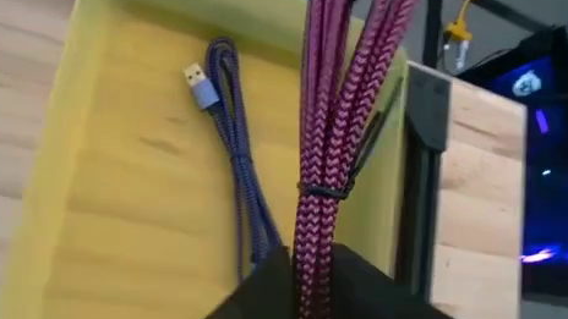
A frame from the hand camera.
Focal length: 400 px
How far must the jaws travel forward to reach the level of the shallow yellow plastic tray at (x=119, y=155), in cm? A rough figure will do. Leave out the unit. 14
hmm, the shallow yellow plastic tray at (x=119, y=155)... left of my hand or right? left
